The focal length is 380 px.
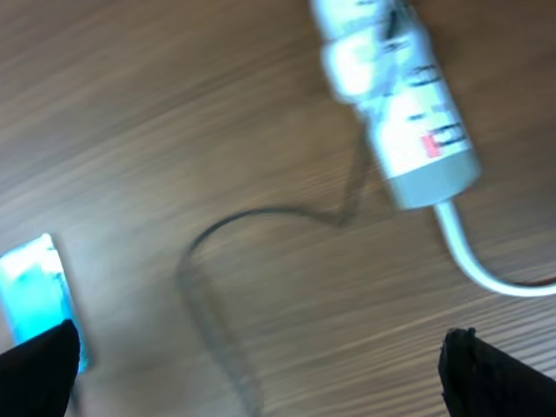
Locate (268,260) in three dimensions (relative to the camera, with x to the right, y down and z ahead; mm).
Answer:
(-10, 48, 353)

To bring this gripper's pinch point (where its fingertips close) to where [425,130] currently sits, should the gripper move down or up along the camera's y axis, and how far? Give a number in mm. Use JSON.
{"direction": "up", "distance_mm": 99}

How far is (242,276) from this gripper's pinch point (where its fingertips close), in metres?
0.265

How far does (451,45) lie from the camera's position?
33.7cm

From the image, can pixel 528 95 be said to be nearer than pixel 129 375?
Yes

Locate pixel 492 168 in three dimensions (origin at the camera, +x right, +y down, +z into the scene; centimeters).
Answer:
(18.4, -3.4, 33.0)

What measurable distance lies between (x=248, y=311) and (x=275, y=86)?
0.214m

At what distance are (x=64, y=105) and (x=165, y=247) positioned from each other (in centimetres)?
18.8

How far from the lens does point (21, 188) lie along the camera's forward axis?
0.391 meters

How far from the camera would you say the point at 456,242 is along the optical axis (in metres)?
0.322

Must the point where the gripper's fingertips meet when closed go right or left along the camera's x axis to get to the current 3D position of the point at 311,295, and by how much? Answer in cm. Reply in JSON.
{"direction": "right", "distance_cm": 3.5}

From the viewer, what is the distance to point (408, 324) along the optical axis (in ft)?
1.101

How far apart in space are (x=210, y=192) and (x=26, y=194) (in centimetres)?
20.7

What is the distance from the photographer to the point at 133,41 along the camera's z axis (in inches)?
14.85

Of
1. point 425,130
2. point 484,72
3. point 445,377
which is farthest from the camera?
point 484,72

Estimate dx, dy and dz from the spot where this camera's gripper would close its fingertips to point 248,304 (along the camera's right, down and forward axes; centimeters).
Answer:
(-2.4, 5.6, 26.0)

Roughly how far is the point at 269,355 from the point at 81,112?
31.1 cm

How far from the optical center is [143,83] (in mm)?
375

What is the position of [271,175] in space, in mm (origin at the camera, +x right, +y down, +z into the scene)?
(-7, -31, 355)

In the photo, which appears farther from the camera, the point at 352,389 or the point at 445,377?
the point at 352,389

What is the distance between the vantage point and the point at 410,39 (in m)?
0.285

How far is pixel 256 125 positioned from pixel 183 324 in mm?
206

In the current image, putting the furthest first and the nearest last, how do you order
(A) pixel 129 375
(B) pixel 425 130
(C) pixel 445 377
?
1. (A) pixel 129 375
2. (B) pixel 425 130
3. (C) pixel 445 377

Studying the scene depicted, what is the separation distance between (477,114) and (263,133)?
0.621 ft

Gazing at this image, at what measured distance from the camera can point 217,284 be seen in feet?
1.179

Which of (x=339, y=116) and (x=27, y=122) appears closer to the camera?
(x=339, y=116)

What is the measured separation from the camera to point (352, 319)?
13.46 inches
